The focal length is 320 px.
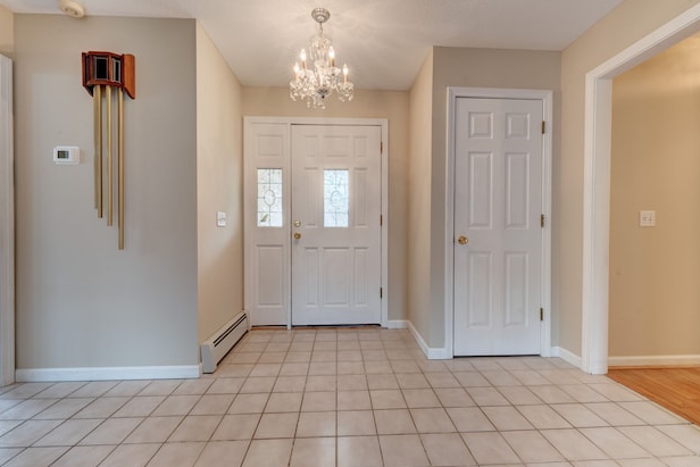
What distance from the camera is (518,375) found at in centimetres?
225

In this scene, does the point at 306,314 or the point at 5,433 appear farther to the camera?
the point at 306,314

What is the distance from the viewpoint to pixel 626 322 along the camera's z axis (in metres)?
2.39

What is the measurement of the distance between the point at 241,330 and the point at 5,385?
153 centimetres

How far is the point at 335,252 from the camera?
11.0 feet

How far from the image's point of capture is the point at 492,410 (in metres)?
1.80

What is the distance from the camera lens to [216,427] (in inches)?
65.6

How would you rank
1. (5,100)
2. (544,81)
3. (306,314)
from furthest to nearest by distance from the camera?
1. (306,314)
2. (544,81)
3. (5,100)

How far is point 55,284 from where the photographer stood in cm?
216

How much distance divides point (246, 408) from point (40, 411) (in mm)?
1144

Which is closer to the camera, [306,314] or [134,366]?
[134,366]

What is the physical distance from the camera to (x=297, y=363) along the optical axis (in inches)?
97.4

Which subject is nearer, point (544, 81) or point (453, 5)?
point (453, 5)

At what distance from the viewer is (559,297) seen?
8.37 ft

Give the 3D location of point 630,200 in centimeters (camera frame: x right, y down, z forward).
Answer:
(205, -24, 235)

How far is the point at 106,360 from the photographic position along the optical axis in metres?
2.19

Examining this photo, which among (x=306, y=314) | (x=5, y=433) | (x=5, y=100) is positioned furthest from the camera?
(x=306, y=314)

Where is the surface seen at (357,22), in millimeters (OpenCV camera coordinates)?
(51, -1437, 2208)

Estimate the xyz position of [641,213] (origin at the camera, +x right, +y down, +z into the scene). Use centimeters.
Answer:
(213, -15, 235)

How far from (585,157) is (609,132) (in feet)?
0.68

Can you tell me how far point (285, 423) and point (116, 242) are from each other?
1632mm

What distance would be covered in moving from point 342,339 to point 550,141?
7.93 feet

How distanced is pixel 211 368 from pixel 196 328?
0.31 metres
